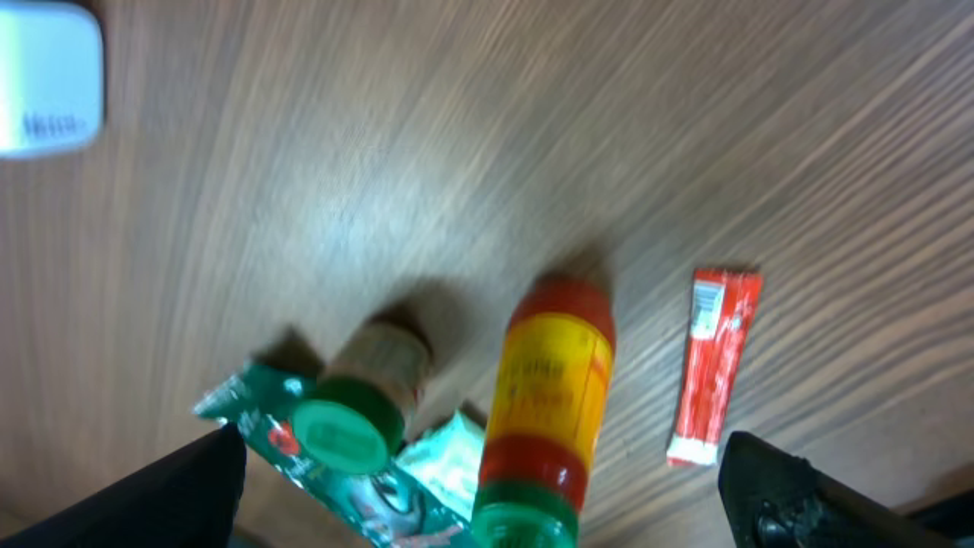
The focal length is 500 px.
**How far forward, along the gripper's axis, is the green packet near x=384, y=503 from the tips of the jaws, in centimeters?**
24.5 centimeters

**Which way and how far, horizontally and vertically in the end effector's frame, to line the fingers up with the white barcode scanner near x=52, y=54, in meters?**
Left 0.243 meters and up 0.069 meters

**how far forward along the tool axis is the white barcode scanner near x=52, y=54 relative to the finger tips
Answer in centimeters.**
22.7 centimeters

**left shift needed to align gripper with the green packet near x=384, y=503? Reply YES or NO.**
YES

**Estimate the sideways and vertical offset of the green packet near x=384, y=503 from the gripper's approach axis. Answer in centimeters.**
Left 9.0 centimeters and down 30.2 centimeters

